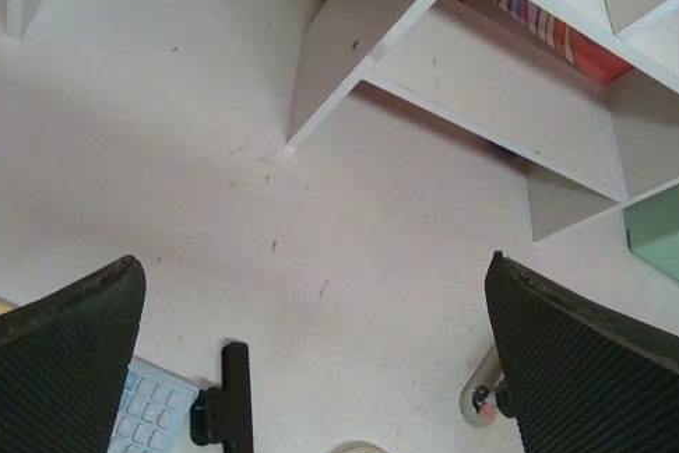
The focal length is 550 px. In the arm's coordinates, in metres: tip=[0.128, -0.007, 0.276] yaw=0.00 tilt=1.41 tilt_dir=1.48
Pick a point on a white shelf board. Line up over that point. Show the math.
White shelf board: pixel (461, 65)
Spot straight below the gripper: (118, 405)
Error right in the image ≈ 0.223 m
Error up in the image ≈ 0.287 m
Image right, in the arm's axes = (cos(yaw), sin(yaw)) = (cos(0.00), sin(0.00)) = (1.000, 0.000)
Image up, in the arm's axes = (-sin(yaw), cos(yaw)) = (0.000, 1.000)
Move = error right * image right + error up * image up = 0.223 * (1.000, 0.000) + 0.287 * (0.000, 1.000) = (0.223, 0.287) m
New position = tip + move = (0.128, -0.007) + (0.223, 0.287) = (0.351, 0.280) m
Length of the move = sqrt(0.223^2 + 0.287^2) = 0.363 m
Lined up to begin with (within 0.02 m)? 0.363 >= 0.02, so no
